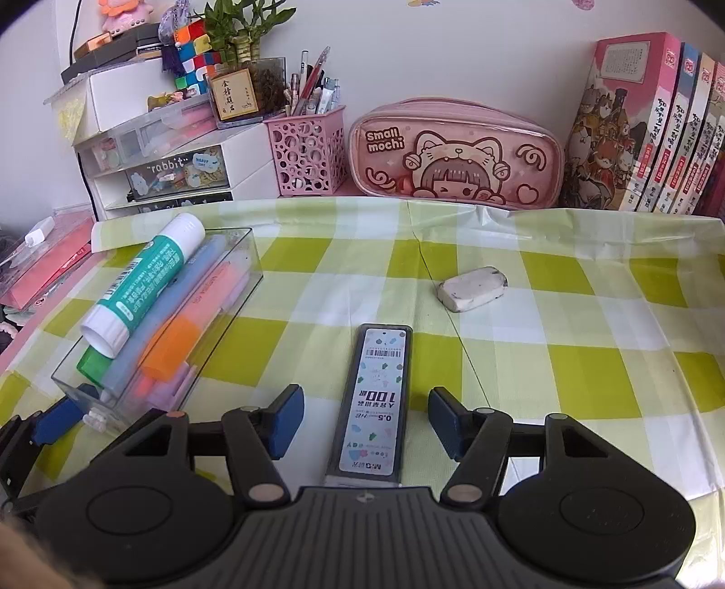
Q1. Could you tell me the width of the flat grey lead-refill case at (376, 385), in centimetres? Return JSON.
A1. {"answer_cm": 3}

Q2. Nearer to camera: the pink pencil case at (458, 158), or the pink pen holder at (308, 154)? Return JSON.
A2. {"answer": "pink pencil case"}

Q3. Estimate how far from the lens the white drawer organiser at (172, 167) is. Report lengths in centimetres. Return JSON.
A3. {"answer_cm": 28}

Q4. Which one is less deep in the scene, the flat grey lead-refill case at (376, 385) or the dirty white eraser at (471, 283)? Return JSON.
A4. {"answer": "flat grey lead-refill case"}

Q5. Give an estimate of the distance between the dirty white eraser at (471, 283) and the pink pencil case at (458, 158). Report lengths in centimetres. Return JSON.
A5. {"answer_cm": 15}

